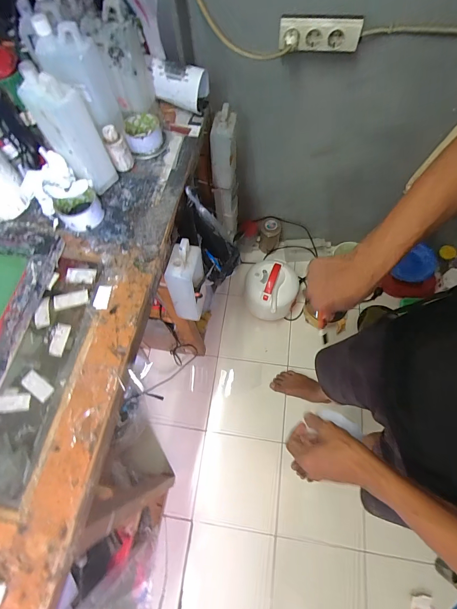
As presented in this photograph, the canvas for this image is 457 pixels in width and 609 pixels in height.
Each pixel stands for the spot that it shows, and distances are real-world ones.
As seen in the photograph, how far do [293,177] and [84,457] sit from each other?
3.618ft

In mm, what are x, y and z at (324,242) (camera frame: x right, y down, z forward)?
(452, -289, 1447)

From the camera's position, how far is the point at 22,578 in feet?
1.330

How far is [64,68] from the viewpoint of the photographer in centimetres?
55.6

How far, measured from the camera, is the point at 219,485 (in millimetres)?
1138

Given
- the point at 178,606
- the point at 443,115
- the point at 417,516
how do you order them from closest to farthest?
the point at 417,516 → the point at 443,115 → the point at 178,606

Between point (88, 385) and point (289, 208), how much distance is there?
108.1 centimetres

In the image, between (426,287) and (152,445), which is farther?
(426,287)

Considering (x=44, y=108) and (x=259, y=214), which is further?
(x=259, y=214)

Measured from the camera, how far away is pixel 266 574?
1024mm

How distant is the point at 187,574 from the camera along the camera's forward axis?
1.030m

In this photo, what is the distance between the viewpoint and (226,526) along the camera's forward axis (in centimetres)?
108.0

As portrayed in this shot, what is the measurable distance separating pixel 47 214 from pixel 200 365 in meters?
0.837

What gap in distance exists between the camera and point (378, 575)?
999mm

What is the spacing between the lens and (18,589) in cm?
39.9

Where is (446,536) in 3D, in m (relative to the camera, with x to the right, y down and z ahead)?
(0.221, 0.235, 0.312)

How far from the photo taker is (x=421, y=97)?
0.853m

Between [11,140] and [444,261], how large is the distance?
1.508 meters

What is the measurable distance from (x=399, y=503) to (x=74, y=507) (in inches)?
16.83

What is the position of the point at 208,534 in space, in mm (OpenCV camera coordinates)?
(-68, 796, 1068)

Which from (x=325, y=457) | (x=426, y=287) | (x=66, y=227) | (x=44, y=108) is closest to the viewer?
(x=325, y=457)

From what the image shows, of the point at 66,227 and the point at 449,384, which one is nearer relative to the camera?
the point at 449,384

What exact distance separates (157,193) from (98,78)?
225 millimetres
